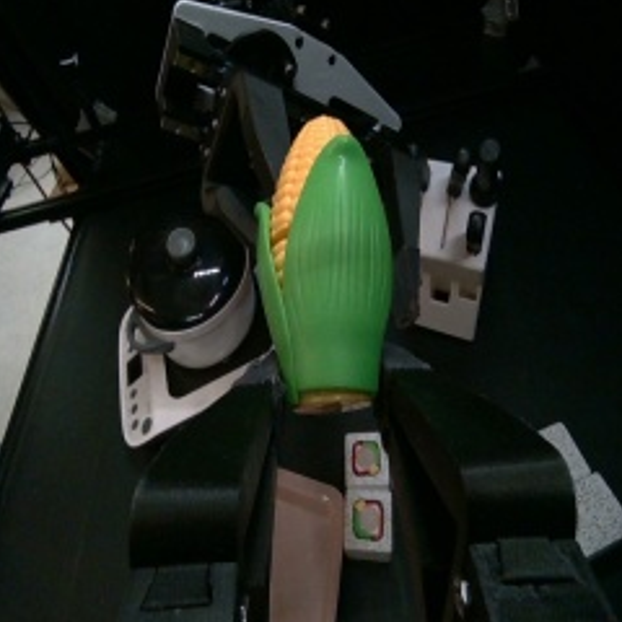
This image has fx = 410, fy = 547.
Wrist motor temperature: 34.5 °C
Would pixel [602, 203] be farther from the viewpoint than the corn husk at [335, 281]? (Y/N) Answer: Y
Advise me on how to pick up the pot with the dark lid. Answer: Grip the pot by its body or side handle and keep it level so the loose lid doesn't slide off.
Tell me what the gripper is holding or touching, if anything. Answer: The gripper is holding a toy ear of corn with a green husk.
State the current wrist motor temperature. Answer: The wrist motor temperature is 34.5 °C.
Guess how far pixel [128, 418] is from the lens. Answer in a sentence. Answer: Pixel [128, 418] appears at a camera distance of 39.4 cm.
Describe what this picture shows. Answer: A black gripper holds a toy ear of corn above a dark table with a small lidded pot, sushi-like toy blocks, a pinkish tray and a white holder with tools in it.
